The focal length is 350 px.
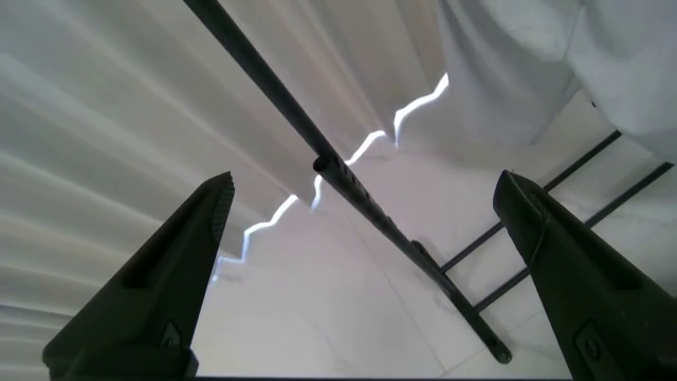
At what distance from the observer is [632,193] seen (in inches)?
34.94

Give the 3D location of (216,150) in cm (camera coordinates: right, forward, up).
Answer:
(-37.9, 108.9, 12.9)

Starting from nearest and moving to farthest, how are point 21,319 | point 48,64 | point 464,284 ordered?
1. point 48,64
2. point 464,284
3. point 21,319

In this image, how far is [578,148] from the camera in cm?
100.5

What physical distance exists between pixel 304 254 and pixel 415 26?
0.89 m

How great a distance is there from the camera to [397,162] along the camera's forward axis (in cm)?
130.1

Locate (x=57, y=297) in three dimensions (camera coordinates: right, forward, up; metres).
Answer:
(-0.968, 1.180, -0.371)

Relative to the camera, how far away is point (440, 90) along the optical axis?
4.426 ft

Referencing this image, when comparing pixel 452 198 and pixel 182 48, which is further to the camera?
pixel 452 198

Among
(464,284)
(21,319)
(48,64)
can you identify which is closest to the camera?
(48,64)

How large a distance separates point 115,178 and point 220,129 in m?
0.34

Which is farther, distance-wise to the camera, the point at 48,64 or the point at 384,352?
the point at 384,352

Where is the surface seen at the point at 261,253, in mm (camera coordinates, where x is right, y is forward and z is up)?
(-302, 1400, -253)

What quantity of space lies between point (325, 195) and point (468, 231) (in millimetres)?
572

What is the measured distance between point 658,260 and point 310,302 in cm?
96.3

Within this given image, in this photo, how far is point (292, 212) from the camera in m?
1.43

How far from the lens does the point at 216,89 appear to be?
3.214 ft

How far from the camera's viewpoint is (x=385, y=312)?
105.5 centimetres

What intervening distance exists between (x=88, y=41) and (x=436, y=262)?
106.4 cm

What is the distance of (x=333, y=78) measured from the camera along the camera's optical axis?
3.697ft

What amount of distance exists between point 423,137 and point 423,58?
281 mm

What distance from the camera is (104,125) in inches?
35.71
